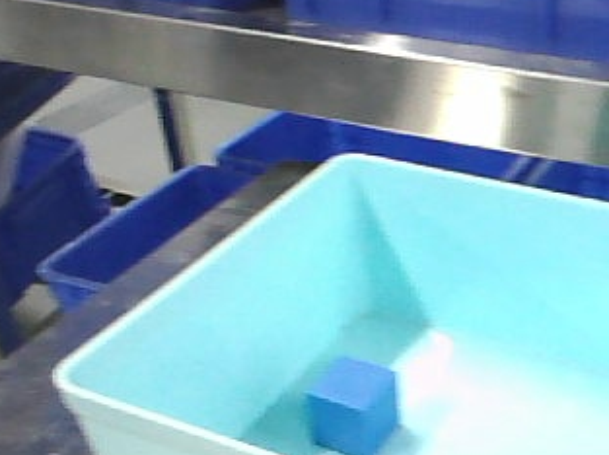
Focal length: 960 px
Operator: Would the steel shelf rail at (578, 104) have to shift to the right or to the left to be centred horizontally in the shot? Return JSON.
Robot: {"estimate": "left"}
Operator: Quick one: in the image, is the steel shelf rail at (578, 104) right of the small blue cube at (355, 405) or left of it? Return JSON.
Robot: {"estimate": "right"}
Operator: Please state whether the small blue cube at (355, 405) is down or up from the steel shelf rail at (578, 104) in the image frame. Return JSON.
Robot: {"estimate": "down"}
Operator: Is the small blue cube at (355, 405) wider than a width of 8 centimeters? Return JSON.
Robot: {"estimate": false}
